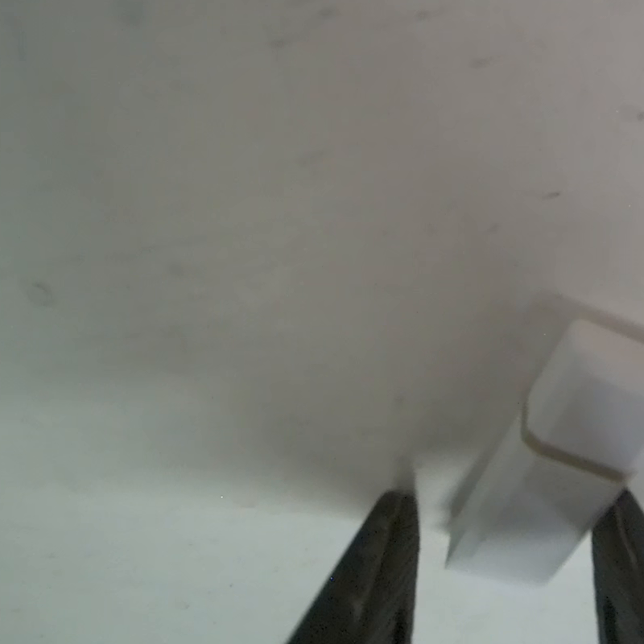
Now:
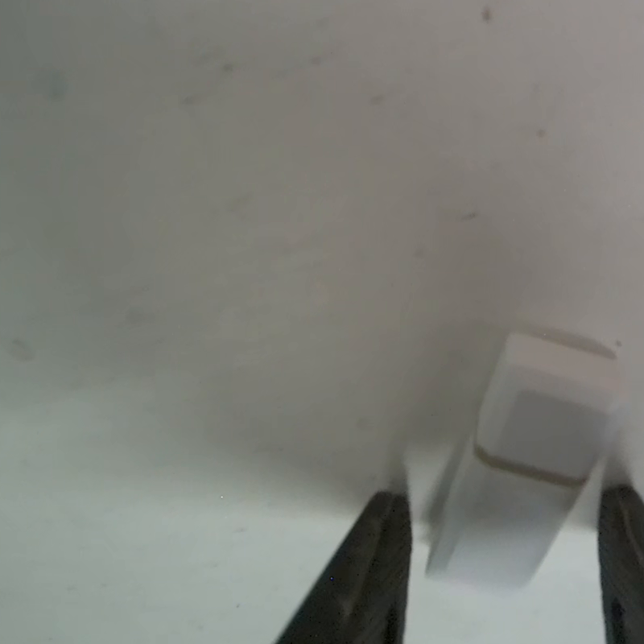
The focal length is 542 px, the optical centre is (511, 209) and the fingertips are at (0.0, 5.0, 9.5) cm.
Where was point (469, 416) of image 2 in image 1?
[516, 403]
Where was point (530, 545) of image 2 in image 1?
[565, 538]
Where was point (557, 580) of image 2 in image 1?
[575, 577]
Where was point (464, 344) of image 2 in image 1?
[520, 329]
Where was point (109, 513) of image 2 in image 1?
[102, 482]
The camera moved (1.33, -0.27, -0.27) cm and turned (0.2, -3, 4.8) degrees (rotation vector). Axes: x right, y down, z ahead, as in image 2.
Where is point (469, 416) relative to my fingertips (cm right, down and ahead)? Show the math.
Same point in image 1: (516, 403)
Lens distortion: small
Corrected for the turn = (516, 403) rotated by (-0.2, 3, -4.8) degrees = (561, 403)
Disparity in x = 561 - 469 = 92 px
Pixels from centre = 561 - 511 = 50 px
Depth = (focal length * move right - pixels from centre * move ahead) / disparity = (542 * 1.33 - 50 * (-0.27)) / 92 = (720.86 - (-13.5)) / 92 = 734.36 / 92 = 8.0 cm
Right of the camera = (x - centre x) * depth / focal length = (469 - 511) * 8.0 / 542 = -0.6 cm
Down from the camera = (y - centre y) * depth / focal length = (416 - 209) * 8.0 / 542 = 3.1 cm
Offset = (right, down, depth) - fingertips = (-0.6, 3.1, 8.0) - (0.0, 5.0, 9.5) = (-0.6, -1.9, -1.5) cm
Between the fingers? no
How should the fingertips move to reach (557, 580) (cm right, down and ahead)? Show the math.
Same point in image 1: (575, 577)
Lens distortion: small
Corrected for the turn = (575, 577) rotated by (-0.2, 3, -4.8) degrees = (635, 575)
Disparity in x = 635 - 557 = 78 px
Pixels from centre = 635 - 511 = 124 px
Depth = (focal length * move right - pixels from centre * move ahead) / disparity = (542 * 1.33 - 124 * (-0.27)) / 78 = (720.86 - (-33.48)) / 78 = 754.34 / 78 = 9.7 cm
Right of the camera ~ 0.8 cm
Down from the camera ~ 6.2 cm
Offset = (right, down, depth) - fingertips = (0.8, 6.2, 9.7) - (0.0, 5.0, 9.5) = (0.8, 1.2, 0.2) cm
Between the fingers? maybe
